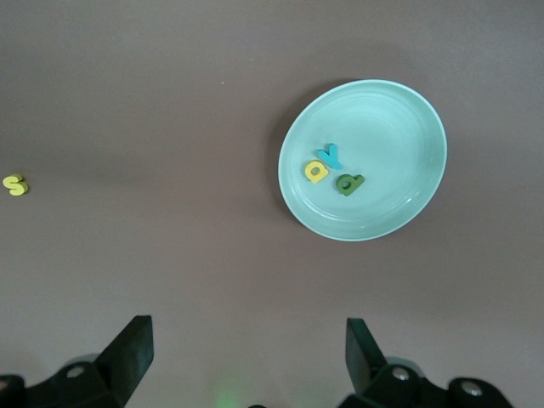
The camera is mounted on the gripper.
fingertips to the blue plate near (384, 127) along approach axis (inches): 9.3
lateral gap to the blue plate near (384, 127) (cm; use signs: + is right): +14.3
